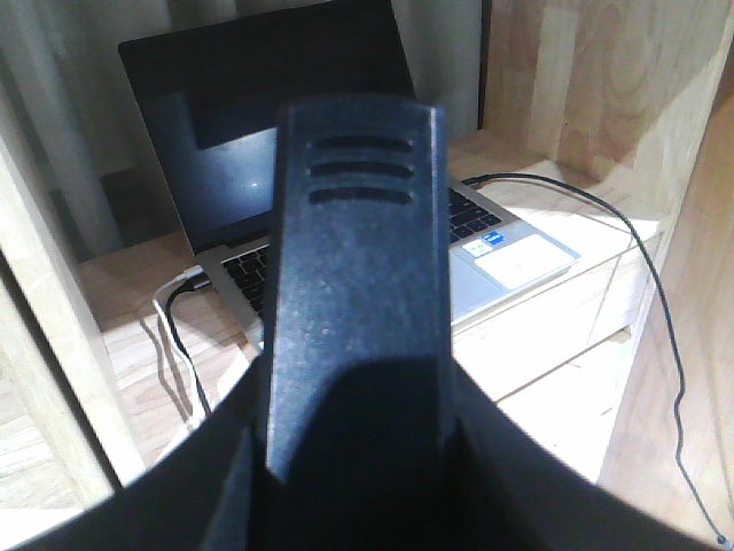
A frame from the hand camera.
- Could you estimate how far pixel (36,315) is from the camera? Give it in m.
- About 0.298 metres from the camera.
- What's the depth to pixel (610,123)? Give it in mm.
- It's 636 millimetres away.
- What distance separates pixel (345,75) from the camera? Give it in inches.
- 25.2 inches.
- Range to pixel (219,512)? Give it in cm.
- The depth is 7.3 centimetres.
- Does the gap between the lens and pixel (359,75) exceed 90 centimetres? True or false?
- False.
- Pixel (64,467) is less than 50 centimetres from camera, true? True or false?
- True.
